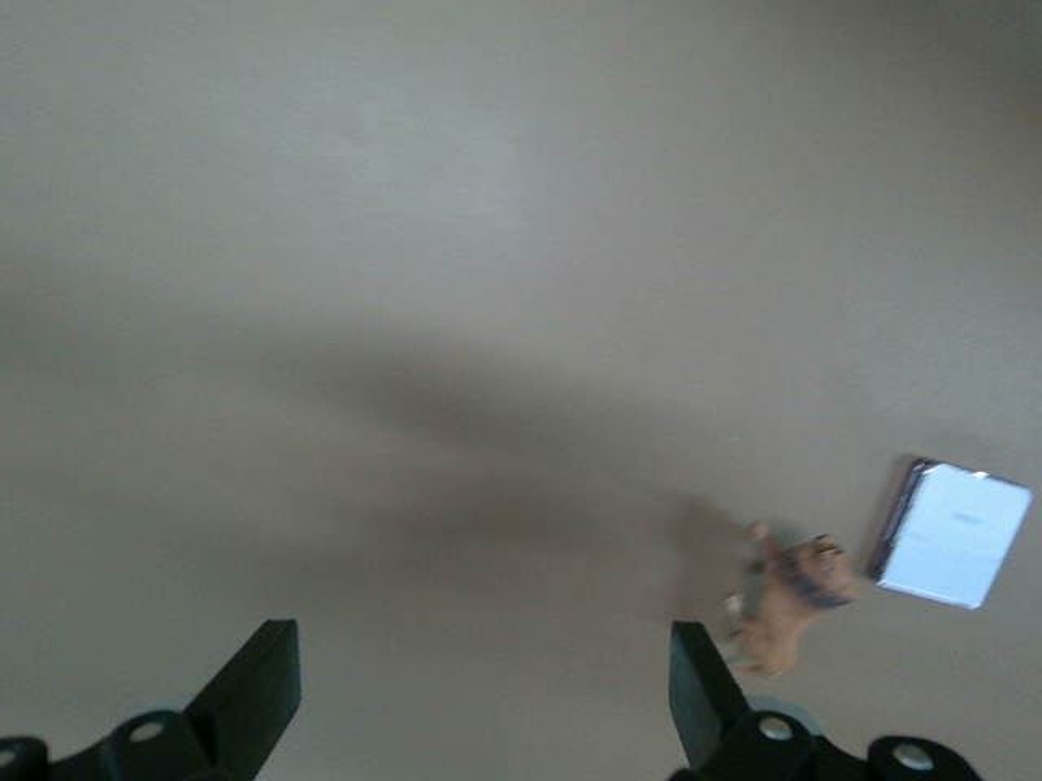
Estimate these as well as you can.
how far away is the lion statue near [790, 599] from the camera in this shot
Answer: ~34 cm
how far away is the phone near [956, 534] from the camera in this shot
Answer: ~39 cm
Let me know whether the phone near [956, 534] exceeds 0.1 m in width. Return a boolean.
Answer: False
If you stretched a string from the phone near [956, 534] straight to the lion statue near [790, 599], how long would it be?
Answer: ~14 cm
